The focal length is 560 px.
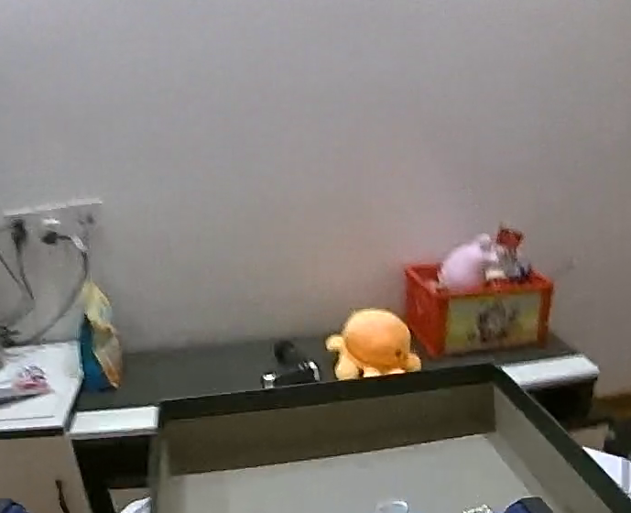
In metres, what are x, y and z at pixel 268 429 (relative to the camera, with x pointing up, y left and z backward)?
(-0.133, 0.035, -0.420)

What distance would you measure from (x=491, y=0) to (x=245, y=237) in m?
0.891

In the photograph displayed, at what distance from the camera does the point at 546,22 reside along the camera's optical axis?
4.460 feet

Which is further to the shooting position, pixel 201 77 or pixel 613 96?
pixel 613 96

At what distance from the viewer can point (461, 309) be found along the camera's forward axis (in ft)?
4.134

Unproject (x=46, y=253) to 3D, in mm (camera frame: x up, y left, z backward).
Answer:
(22, 639, -1243)

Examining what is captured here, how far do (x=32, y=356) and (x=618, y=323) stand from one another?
1.727m

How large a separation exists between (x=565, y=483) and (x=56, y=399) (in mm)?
1006

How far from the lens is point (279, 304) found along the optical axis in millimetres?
1407

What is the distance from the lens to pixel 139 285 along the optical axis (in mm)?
1328

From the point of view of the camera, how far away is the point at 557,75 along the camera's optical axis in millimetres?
1403

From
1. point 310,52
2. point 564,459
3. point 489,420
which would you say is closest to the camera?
point 564,459

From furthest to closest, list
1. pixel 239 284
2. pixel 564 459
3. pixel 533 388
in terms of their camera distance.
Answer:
pixel 239 284, pixel 533 388, pixel 564 459

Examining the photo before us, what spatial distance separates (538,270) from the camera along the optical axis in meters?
1.532

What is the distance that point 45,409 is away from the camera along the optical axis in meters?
1.012

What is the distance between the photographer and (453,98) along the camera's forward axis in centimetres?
136.3

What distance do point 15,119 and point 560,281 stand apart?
1.518 meters

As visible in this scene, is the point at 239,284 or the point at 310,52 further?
the point at 239,284

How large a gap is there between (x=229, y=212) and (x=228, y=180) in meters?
0.077

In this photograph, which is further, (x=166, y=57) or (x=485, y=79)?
(x=485, y=79)

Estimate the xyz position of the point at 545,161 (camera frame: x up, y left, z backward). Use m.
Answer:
(0.275, -0.633, -1.456)

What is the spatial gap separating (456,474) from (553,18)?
4.541 feet

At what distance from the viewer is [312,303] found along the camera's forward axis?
1424mm
